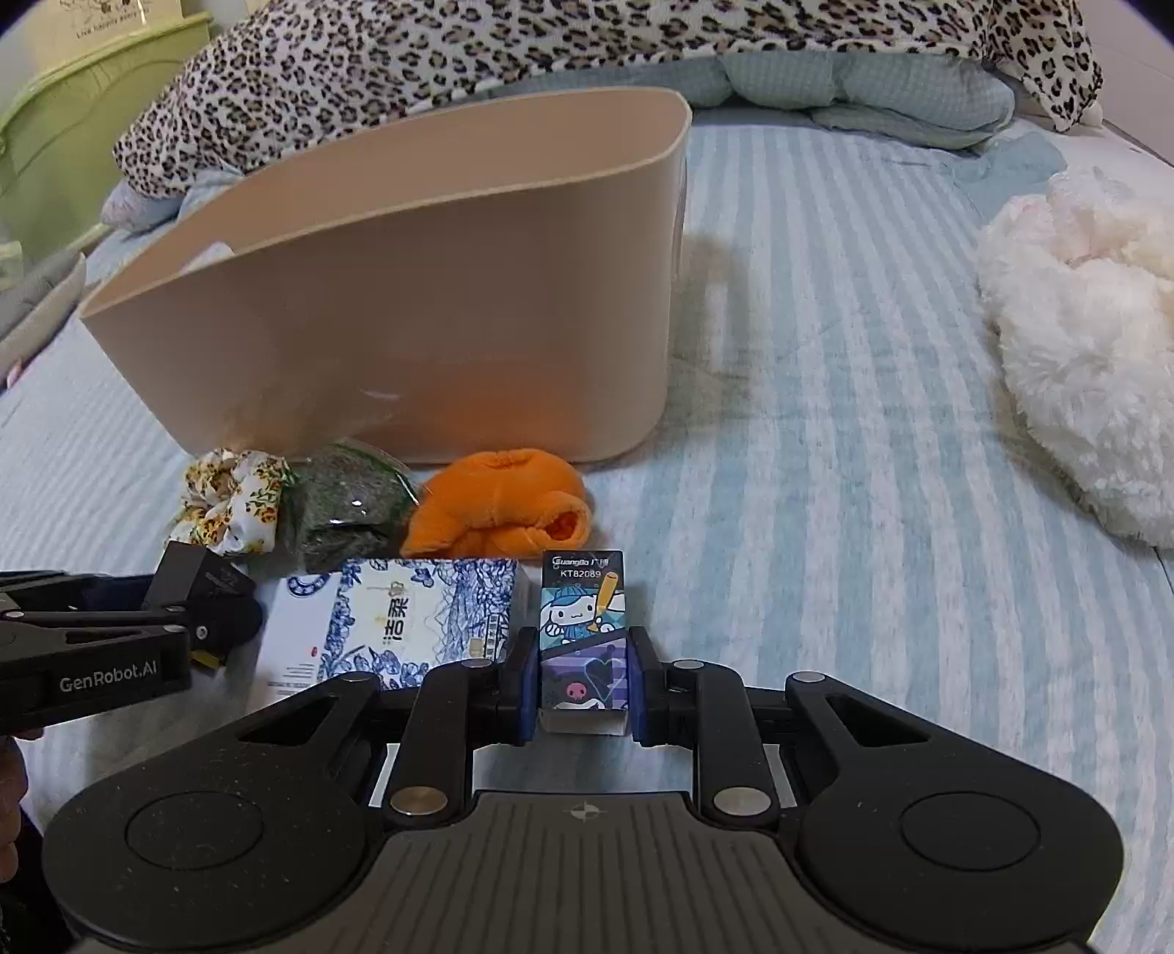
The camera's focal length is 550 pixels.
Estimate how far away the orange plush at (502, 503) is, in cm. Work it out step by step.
Physical size ≈ 5.8 cm
Endpoints: (420, 503), (586, 504)
Size in pixels = √((586 - 420)² + (504 - 503)²) = 166 px
Distance from the camera = focal length × physical size / size in pixels = 550 × 5.8 / 166 = 19.2 cm
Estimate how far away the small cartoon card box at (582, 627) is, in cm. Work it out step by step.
Physical size ≈ 4.7 cm
Endpoints: (582, 551), (584, 733)
Size in pixels = √((584 - 582)² + (733 - 551)²) = 182 px
Distance from the camera = focal length × physical size / size in pixels = 550 × 4.7 / 182 = 14.2 cm
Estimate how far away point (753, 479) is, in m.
0.203
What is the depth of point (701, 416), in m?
0.226
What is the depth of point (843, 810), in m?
0.052
